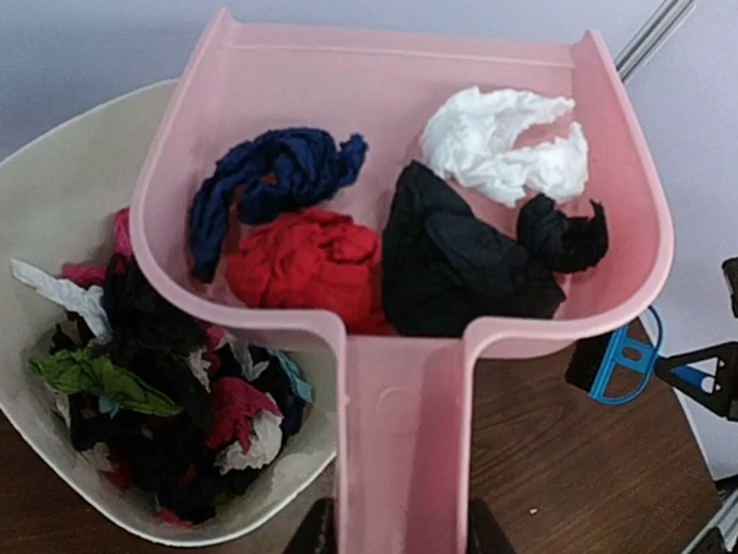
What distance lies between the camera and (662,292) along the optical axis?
726mm

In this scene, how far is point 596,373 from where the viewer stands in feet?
1.389

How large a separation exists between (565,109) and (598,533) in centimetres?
54.9

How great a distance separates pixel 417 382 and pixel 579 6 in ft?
2.298

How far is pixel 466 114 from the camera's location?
0.138 meters

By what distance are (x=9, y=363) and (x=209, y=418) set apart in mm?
130

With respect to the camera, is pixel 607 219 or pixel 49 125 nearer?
pixel 607 219

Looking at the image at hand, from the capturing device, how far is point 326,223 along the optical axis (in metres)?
0.138

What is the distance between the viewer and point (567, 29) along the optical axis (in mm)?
620

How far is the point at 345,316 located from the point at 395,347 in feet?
0.123

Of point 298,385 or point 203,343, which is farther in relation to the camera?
point 298,385

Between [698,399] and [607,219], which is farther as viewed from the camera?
[698,399]

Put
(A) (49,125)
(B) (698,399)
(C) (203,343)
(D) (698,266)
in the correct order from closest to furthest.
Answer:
(C) (203,343) → (B) (698,399) → (A) (49,125) → (D) (698,266)

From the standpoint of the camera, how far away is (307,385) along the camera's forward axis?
0.378 meters

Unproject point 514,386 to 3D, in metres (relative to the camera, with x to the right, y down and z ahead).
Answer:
(0.175, 0.134, 0.561)

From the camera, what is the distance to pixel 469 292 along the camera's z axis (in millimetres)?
126

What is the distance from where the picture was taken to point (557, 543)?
0.469 m

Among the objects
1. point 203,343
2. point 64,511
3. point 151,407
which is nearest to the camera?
point 151,407

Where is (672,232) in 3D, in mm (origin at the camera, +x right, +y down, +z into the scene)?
(75, -11, 105)

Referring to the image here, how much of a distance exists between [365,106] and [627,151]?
85 mm

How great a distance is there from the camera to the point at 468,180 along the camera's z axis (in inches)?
5.54

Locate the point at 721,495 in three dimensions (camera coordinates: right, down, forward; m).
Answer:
(0.578, 0.367, 0.603)

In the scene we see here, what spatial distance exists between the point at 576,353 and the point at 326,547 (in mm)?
428
